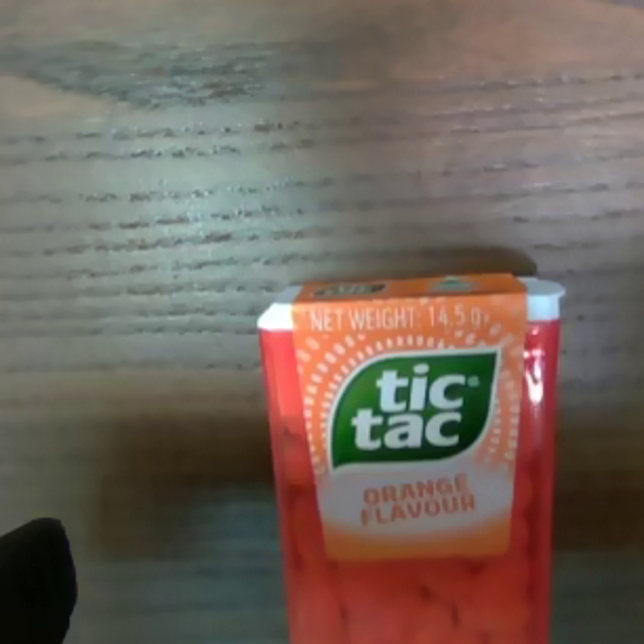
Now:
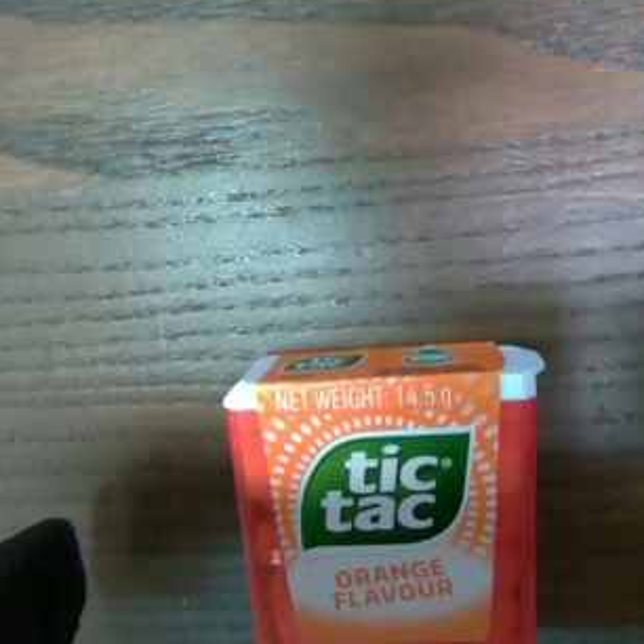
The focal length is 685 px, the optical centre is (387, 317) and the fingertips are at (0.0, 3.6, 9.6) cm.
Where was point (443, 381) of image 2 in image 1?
[472, 302]
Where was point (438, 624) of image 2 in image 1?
[461, 538]
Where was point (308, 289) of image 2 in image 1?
[330, 222]
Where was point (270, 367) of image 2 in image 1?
[299, 293]
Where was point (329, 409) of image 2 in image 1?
[363, 329]
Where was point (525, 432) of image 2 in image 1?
[547, 354]
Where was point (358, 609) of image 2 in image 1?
[385, 525]
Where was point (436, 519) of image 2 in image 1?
[462, 437]
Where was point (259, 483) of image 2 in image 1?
[292, 403]
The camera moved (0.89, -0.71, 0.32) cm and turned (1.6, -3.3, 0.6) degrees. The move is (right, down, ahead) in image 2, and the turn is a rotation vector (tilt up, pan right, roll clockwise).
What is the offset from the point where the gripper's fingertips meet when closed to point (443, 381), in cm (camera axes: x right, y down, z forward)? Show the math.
In image 1: (472, 302)
Lens distortion: small
Without the rotation = (472, 302) rotated by (-1.6, 3.3, -0.6) degrees = (512, 320)
Disparity in x = 512 − 443 = 69 px
Pixels from centre = 512 − 387 = 125 px
Depth = (focal length × move right − pixels from centre × move ahead) / disparity = (685 × 0.89 − 125 × 0.32) / 69 = (609.65 − 40) / 69 = 569.65 / 69 = 8.3 cm
Right of the camera = (x − centre x) × depth / focal length = (443 − 387) × 8.3 / 685 = 0.7 cm
Down from the camera = (y − centre y) × depth / focal length = (381 − 317) × 8.3 / 685 = 0.8 cm
From the fingertips = (right, down, depth) − fingertips = (0.7, 0.8, 8.3) − (0.0, 3.6, 9.6) = (0.7, -2.8, -1.3) cm
Between the fingers? no
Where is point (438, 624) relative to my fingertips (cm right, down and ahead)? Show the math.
In image 1: (461, 538)
Lens distortion: small
Without the rotation = (461, 538) rotated by (-1.6, 3.3, -0.6) degrees = (505, 560)
Disparity in x = 505 − 438 = 67 px
Pixels from centre = 505 − 387 = 118 px
Depth = (focal length × move right − pixels from centre × move ahead) / disparity = (685 × 0.89 − 118 × 0.32) / 67 = (609.65 − 37.76) / 67 = 571.89 / 67 = 8.5 cm
Right of the camera = (x − centre x) × depth / focal length = (438 − 387) × 8.5 / 685 = 0.6 cm
Down from the camera = (y − centre y) × depth / focal length = (624 − 317) × 8.5 / 685 = 3.8 cm
From the fingertips = (right, down, depth) − fingertips = (0.6, 3.8, 8.5) − (0.0, 3.6, 9.6) = (0.6, 0.2, -1.1) cm
Between the fingers? yes
